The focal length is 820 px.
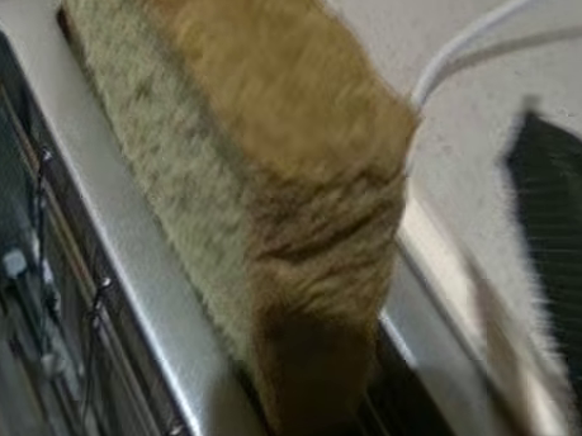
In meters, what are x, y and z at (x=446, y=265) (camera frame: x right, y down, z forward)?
(0.030, 0.009, 0.171)

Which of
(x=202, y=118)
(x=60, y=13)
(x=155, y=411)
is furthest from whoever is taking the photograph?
(x=60, y=13)

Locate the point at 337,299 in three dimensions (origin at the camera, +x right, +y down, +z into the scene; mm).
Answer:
(5, 10, 105)

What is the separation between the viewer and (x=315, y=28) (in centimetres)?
8.9

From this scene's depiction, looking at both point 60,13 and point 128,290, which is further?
point 60,13

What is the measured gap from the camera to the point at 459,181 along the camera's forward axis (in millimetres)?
396

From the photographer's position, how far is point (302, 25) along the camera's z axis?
8.9cm

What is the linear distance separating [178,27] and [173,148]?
1.08 inches

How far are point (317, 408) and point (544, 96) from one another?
0.339m

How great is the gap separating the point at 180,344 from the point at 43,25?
0.259ft

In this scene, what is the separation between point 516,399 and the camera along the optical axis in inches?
6.23

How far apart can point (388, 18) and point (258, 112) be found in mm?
372

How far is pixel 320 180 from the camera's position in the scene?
0.083 m

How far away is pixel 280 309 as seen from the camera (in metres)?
0.103

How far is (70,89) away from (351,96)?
104mm

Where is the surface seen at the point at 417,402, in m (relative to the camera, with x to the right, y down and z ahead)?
(0.022, 0.033, 0.154)

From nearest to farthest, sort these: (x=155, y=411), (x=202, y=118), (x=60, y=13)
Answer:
(x=202, y=118), (x=155, y=411), (x=60, y=13)

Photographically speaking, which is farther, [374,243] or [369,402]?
[369,402]

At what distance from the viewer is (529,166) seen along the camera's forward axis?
0.122 m

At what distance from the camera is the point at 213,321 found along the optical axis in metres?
0.151

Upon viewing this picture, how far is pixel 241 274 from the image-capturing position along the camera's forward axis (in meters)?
0.105

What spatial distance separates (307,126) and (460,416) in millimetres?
88

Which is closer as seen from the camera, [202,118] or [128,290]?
[202,118]
